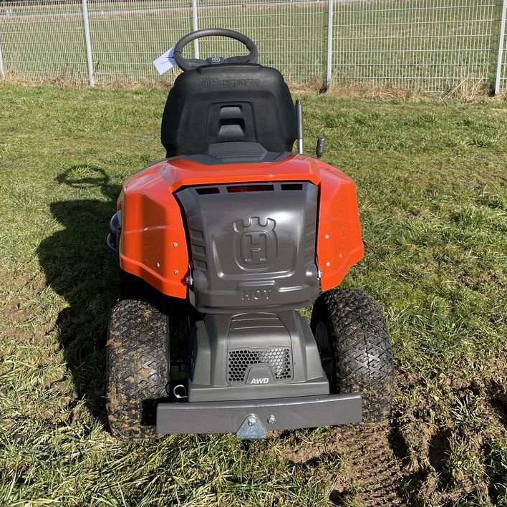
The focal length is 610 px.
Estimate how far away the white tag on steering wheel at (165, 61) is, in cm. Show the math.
Edges: (153, 64), (173, 50)
Real span ≈ 14.6 cm
Span in the image = √((173 − 153)² + (64 − 50)²) = 24 px
Distance = focal length × real span ÷ span in the image = 610 × 14.6 ÷ 24 = 371.1 cm
